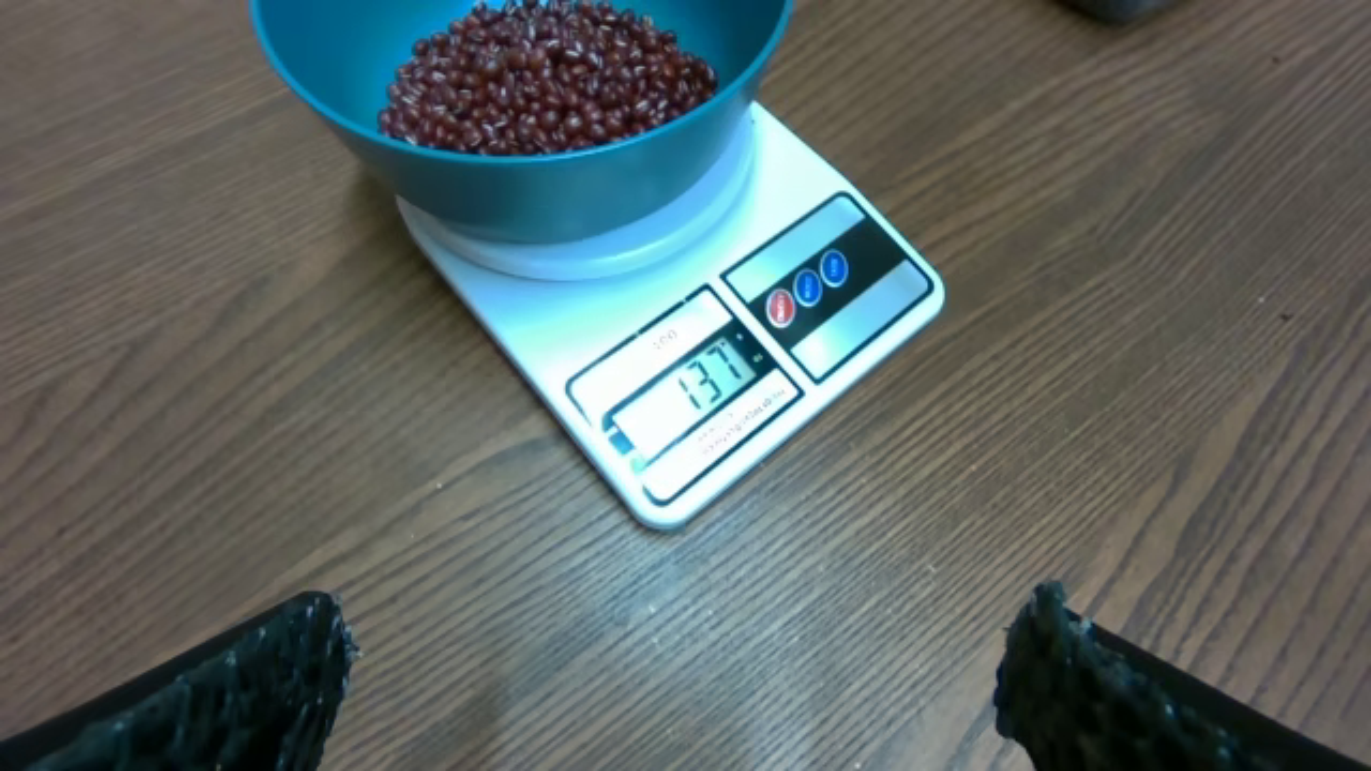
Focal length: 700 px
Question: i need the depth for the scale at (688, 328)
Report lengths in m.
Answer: It's about 0.254 meters away.

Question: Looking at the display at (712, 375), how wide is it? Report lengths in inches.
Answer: Somewhere near 0.7 inches.

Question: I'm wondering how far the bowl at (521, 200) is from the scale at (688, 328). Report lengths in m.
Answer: It's about 0.080 meters.

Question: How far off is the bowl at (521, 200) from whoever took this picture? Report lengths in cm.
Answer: About 20.0 centimeters.

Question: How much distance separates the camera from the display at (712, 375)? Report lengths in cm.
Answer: Its depth is about 25.0 centimeters.

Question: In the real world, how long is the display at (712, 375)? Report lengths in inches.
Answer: It measures roughly 2.0 inches.

